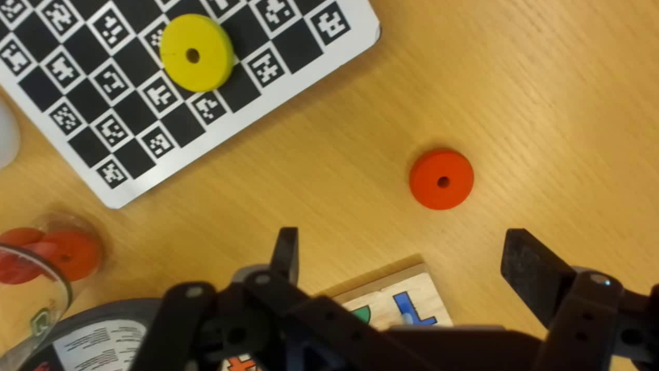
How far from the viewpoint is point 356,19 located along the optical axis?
0.615ft

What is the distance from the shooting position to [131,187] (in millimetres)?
239

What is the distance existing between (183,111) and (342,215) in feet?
0.37

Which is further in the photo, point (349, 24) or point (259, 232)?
point (259, 232)

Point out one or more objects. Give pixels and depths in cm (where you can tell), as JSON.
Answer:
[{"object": "orange circle", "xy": [441, 179], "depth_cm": 22.9}, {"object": "transparent cup", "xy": [26, 306]}, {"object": "yellow circle", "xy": [196, 52], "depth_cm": 19.7}]

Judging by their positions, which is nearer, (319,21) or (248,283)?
(248,283)

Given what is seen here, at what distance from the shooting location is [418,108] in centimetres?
22.0

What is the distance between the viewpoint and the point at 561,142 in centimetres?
22.2

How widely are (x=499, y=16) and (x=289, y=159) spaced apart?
13.9 centimetres

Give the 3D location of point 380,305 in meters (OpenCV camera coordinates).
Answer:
(0.034, 0.081, 0.256)

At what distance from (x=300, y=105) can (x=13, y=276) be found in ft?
0.57

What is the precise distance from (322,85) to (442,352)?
165 millimetres

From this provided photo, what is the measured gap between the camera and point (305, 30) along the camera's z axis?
0.19m

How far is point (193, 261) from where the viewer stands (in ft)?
0.87

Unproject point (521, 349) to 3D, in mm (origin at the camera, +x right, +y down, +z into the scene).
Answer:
(45, 38, 89)

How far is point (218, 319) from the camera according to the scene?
10.8 cm

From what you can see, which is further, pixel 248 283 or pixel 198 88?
pixel 198 88

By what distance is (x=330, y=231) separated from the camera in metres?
0.25
